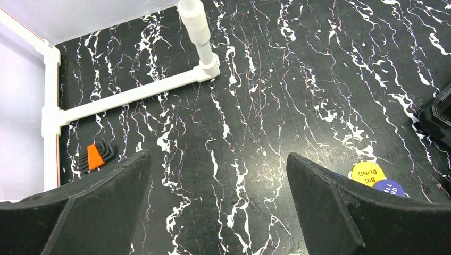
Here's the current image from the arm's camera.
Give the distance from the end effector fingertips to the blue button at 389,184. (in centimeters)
approximately 34.8 cm
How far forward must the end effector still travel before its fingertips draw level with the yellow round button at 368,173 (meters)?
approximately 0.101 m
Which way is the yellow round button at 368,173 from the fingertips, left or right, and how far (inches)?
right: 9.6 in
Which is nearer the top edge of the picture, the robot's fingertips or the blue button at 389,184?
the robot's fingertips
